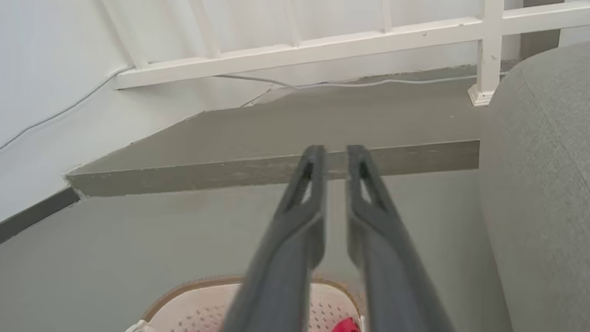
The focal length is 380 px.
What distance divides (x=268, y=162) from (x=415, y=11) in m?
0.54

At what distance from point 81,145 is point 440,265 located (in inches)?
33.52

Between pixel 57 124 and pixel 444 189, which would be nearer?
pixel 444 189

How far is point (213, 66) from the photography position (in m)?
0.85

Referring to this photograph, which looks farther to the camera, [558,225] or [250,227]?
[250,227]

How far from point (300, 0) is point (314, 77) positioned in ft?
0.68

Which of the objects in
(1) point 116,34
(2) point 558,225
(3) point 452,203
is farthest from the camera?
(1) point 116,34

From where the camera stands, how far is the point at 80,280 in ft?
2.55

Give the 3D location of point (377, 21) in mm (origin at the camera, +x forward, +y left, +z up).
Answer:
(938, -218, 377)

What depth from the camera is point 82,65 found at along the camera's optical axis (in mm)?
865

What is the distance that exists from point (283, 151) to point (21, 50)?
587mm

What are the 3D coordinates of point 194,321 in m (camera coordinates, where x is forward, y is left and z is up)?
(0.532, 0.131, -0.205)

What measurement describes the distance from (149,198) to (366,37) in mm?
621

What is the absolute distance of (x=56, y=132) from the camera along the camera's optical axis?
90.2 centimetres

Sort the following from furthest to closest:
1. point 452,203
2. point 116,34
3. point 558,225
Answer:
point 116,34
point 452,203
point 558,225

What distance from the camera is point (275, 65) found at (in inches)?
31.95

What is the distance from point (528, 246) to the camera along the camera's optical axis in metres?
0.32

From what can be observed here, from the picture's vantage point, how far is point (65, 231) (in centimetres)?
91.0

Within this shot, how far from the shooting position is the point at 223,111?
1043 mm

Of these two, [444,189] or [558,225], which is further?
[444,189]

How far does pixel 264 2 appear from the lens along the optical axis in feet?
3.19

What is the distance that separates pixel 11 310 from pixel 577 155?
37.02 inches

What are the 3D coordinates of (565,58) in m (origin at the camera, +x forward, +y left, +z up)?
(0.367, -0.288, 0.113)
